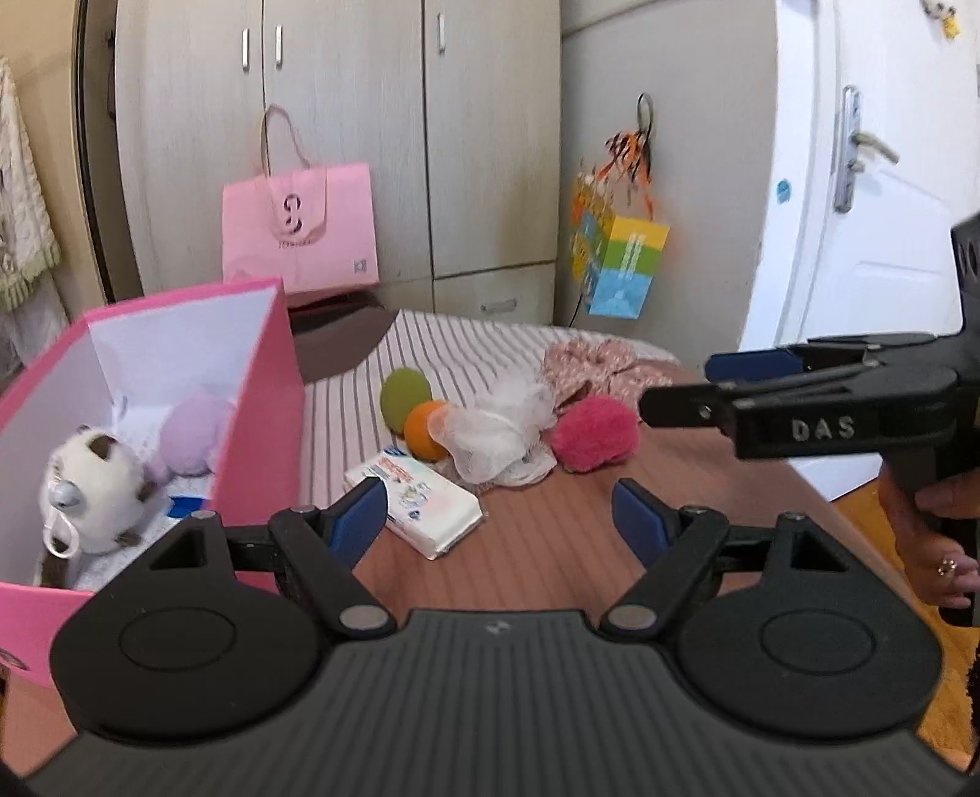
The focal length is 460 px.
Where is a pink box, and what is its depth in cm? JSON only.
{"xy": [151, 350], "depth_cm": 31.1}
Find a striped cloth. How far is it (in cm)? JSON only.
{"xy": [464, 355], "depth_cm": 46.5}
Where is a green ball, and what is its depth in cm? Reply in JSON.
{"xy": [406, 388], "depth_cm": 33.0}
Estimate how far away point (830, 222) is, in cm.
56.3
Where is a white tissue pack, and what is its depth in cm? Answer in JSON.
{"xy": [430, 513], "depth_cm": 24.4}
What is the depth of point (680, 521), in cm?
9.8
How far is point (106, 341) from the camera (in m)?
0.29
